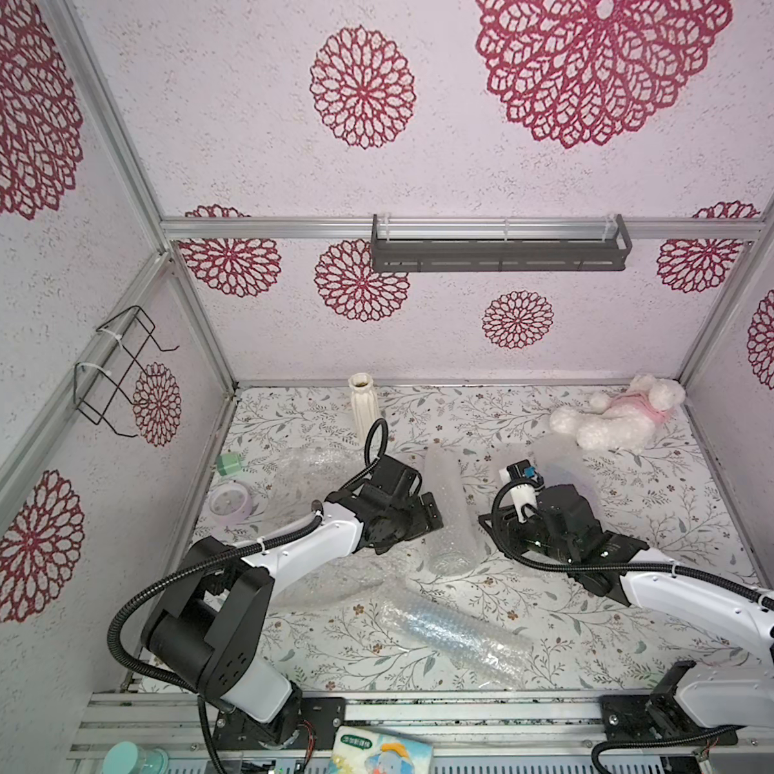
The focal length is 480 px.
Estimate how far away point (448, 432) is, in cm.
114.3
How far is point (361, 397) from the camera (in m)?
1.00
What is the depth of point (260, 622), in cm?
47.1
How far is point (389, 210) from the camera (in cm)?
93.2
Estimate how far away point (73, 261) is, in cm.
74.5
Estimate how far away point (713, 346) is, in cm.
115.9
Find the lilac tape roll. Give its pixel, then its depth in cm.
(231, 504), 98.4 cm
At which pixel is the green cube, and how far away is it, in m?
(229, 464), 1.065 m
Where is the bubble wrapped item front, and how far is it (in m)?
(497, 659), 0.779 m
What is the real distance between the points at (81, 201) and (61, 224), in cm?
6.9
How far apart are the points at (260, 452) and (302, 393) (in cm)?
19.5
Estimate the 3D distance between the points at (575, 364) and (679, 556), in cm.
53.3
